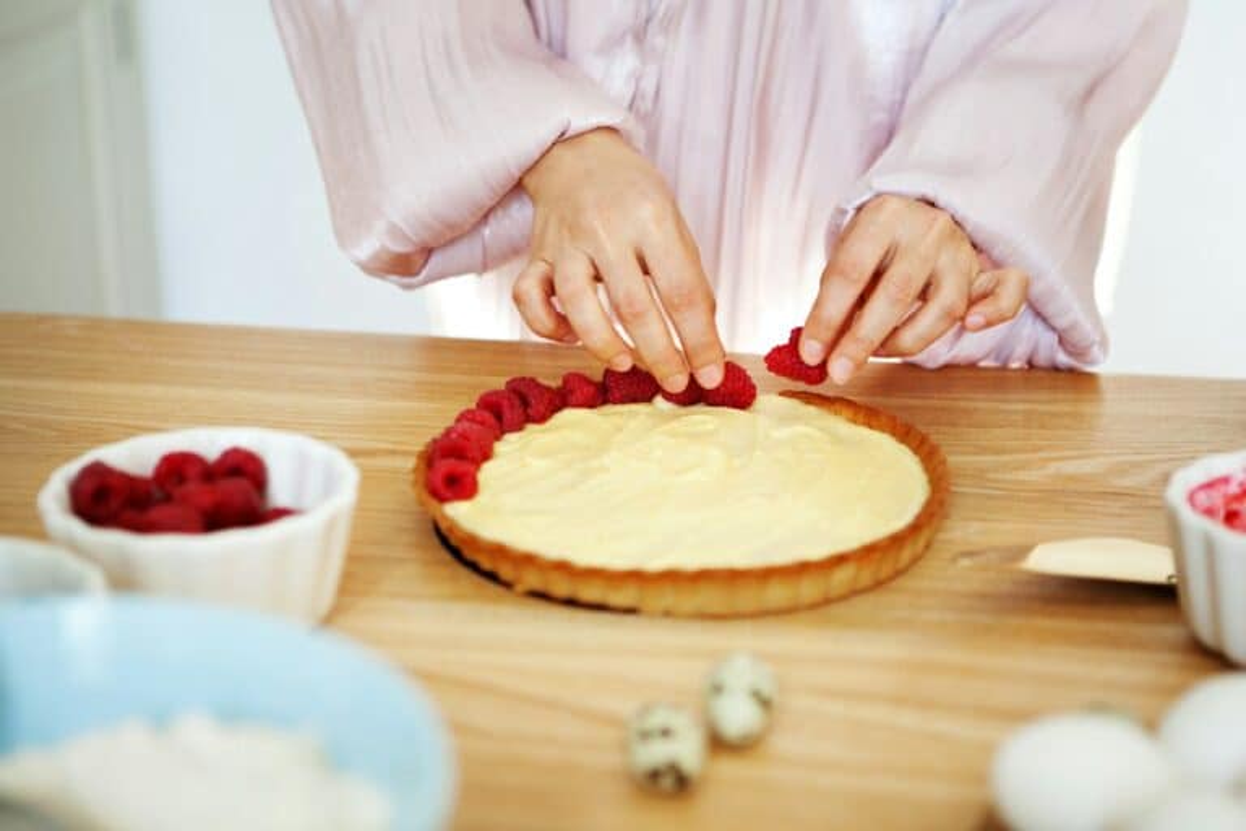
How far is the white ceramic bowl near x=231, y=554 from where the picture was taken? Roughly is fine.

Roughly 784 millimeters from the viewpoint.

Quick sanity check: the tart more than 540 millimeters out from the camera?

yes

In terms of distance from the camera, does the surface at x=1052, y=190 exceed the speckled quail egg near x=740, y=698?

yes

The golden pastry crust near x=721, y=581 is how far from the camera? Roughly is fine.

The golden pastry crust near x=721, y=581 sits about 843 millimeters away.

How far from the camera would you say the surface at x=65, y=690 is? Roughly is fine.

688 millimeters or so.

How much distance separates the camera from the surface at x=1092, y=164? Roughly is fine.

1215 millimeters.

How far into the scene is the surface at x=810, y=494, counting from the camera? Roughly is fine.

Maybe 937 millimeters.

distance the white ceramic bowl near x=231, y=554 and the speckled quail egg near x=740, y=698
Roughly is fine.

Around 196 millimeters.

